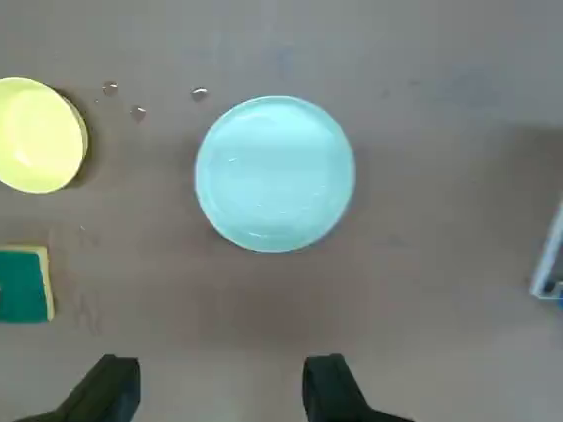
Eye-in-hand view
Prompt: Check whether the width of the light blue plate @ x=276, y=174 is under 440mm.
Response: yes

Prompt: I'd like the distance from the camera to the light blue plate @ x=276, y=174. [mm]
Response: 458mm

